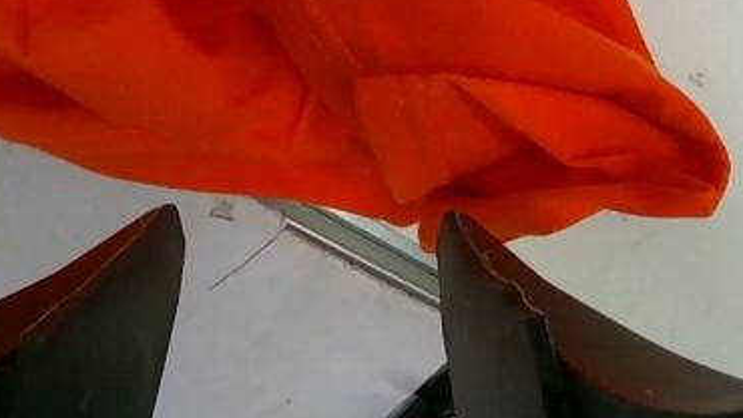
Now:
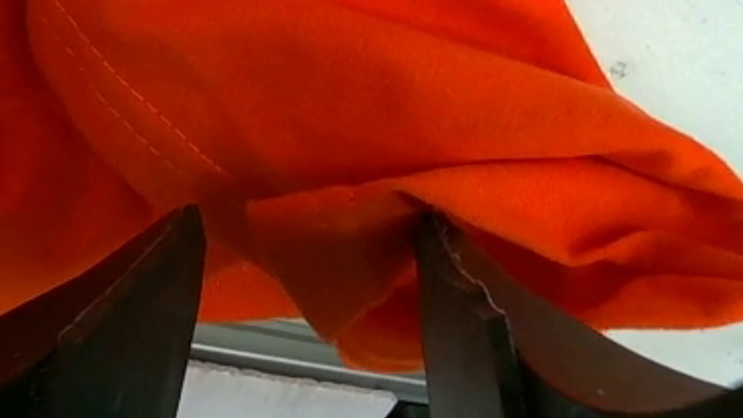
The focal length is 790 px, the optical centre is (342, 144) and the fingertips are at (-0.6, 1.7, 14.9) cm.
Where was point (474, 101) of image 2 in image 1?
[525, 27]
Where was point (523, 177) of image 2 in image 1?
[548, 97]
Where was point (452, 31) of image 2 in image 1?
out of view
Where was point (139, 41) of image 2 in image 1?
out of view
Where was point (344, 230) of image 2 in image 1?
[415, 106]
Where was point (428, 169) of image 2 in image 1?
[480, 76]
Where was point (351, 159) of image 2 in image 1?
[437, 59]
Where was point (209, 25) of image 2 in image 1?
out of view
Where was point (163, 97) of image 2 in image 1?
[325, 1]
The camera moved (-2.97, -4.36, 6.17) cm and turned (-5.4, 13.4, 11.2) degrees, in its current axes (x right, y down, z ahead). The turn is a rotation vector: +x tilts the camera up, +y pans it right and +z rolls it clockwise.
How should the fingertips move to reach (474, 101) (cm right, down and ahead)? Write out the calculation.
Match in image 1: (525, 27)
Lens distortion: small
Corrected for the turn = (525, 27) rotated by (5.4, -13.4, -11.2) degrees = (307, -62)
Parallax in x = 307 - 474 = -167 px
Pixels from centre = 307 - 342 = -35 px
Depth = (focal length * move right - pixels from centre * move ahead) / parallax = (790 * (-2.97) - (-35) * 6.17) / (-167) = (-2346.3 - (-215.95)) / (-167) = -2130.35 / (-167) = 12.8 cm
Right of the camera = (x - centre x) * depth / focal length = (474 - 342) * 12.8 / 790 = 2.1 cm
Down from the camera = (y - centre y) * depth / focal length = (101 - 144) * 12.8 / 790 = -0.7 cm
Offset = (right, down, depth) - fingertips = (2.1, -0.7, 12.8) - (-0.6, 1.7, 14.9) = (2.7, -2.4, -2.1) cm
Would the fingertips close on that exact spot? no
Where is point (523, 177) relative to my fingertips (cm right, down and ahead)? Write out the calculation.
Match in image 1: (548, 97)
Lens distortion: small
Corrected for the turn = (548, 97) rotated by (5.4, -13.4, -11.2) degrees = (341, 4)
Parallax in x = 341 - 523 = -182 px
Pixels from centre = 341 - 342 = -1 px
Depth = (focal length * move right - pixels from centre * move ahead) / parallax = (790 * (-2.97) - (-1) * 6.17) / (-182) = (-2346.3 - (-6.17)) / (-182) = -2340.13 / (-182) = 12.9 cm
Right of the camera = (x - centre x) * depth / focal length = (523 - 342) * 12.9 / 790 = 3.0 cm
Down from the camera = (y - centre y) * depth / focal length = (177 - 144) * 12.9 / 790 = 0.5 cm
Offset = (right, down, depth) - fingertips = (3.0, 0.5, 12.9) - (-0.6, 1.7, 14.9) = (3.6, -1.2, -2.0) cm
Would the fingertips close on that exact spot? no
